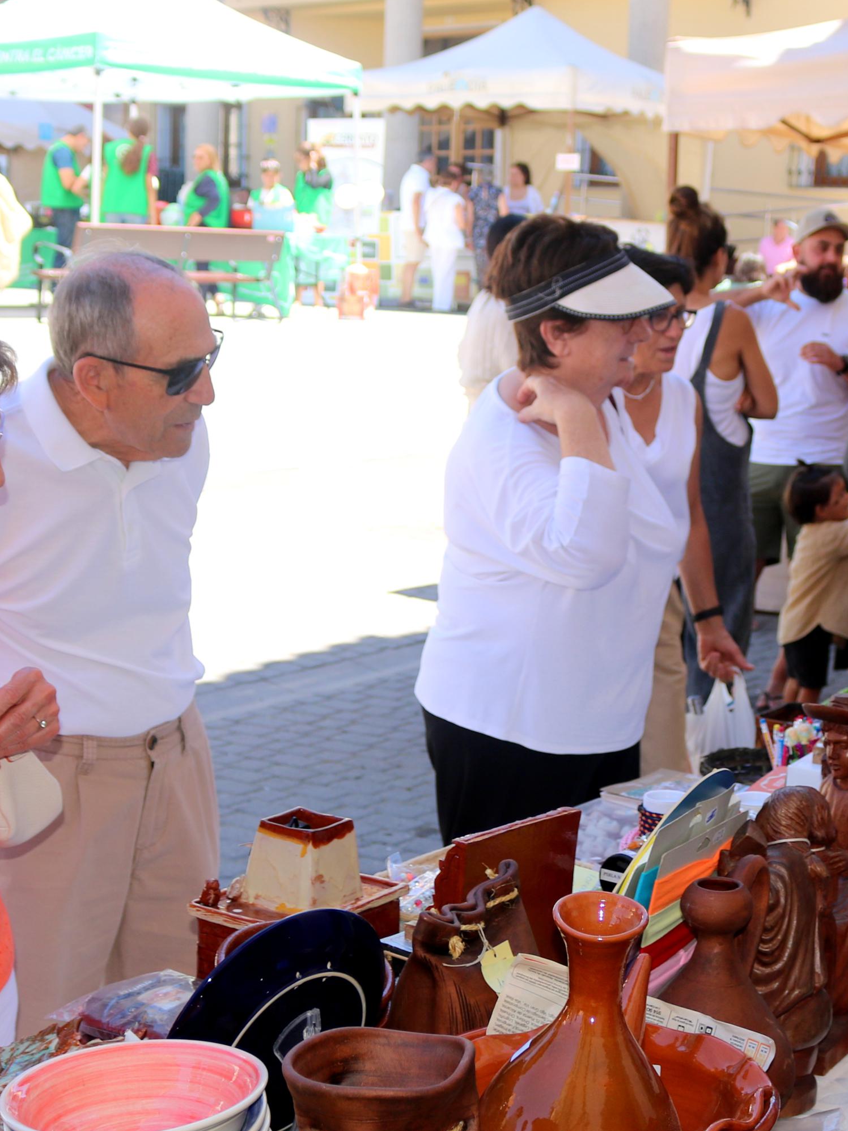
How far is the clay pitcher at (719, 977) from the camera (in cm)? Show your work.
Endpoints: (721, 877), (783, 1109)
Physical size ≈ 24.7 cm
Size in pixels = √((783 − 721)² + (1109 − 877)²) = 240 px
Focal length ≈ 1670 px
Depth = focal length × physical size / size in pixels = 1670 × 24.7 / 240 = 171.9 cm
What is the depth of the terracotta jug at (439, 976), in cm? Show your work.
Endpoints: (451, 904), (451, 1034)
Physical size ≈ 13.0 cm
Size in pixels = 1034 − 904 = 130 px
Depth = focal length × physical size / size in pixels = 1670 × 13.0 / 130 = 167.0 cm
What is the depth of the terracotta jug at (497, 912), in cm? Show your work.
Endpoints: (505, 859), (528, 953)
Physical size ≈ 10.7 cm
Size in pixels = √((528 − 505)² + (953 − 859)²) = 97 px
Depth = focal length × physical size / size in pixels = 1670 × 10.7 / 97 = 184.2 cm
